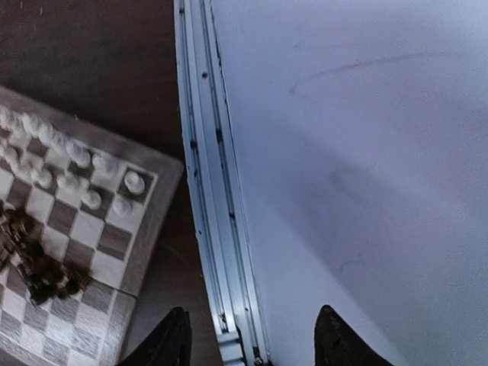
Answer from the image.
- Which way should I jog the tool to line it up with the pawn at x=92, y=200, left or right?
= left
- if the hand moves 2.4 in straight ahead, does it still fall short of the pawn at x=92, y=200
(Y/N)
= Y
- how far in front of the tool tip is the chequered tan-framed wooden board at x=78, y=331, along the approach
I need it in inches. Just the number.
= 2.0
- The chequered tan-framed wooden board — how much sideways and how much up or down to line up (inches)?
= left by 6.7, down by 5.0
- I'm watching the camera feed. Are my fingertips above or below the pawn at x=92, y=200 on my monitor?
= below
